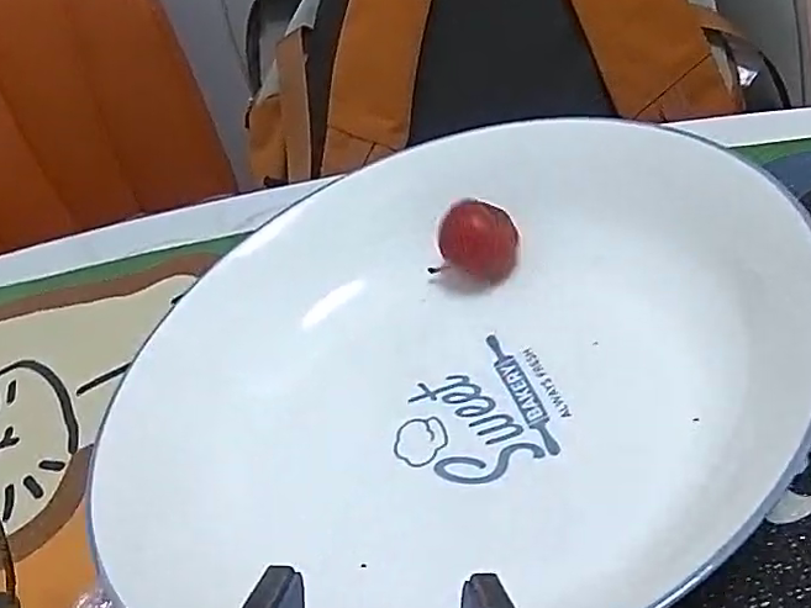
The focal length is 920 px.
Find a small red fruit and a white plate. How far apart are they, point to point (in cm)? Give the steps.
Small red fruit: pixel (478, 237), depth ≈ 28.8 cm
White plate: pixel (582, 427), depth ≈ 24.5 cm
Difference in the image plane ≈ 6.2 cm
Depth difference = 28.8 − 24.5 = 4.3 cm
Distance = √(difference in the image plane² + depth difference²) = √(6.2² + 4.3²) = 7.5 cm
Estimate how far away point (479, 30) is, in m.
0.567
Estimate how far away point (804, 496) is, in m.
0.207
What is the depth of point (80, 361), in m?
0.391
